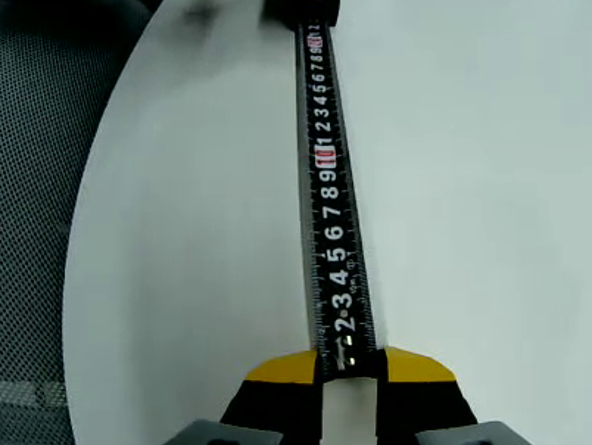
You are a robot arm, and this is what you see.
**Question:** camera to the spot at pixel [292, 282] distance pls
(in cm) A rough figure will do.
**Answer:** 14

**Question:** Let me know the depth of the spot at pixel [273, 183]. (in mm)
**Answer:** 159

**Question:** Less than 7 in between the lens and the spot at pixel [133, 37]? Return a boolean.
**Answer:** False

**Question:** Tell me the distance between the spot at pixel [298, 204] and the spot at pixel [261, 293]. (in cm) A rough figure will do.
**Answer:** 5

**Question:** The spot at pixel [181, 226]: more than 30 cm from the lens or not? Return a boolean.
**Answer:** False

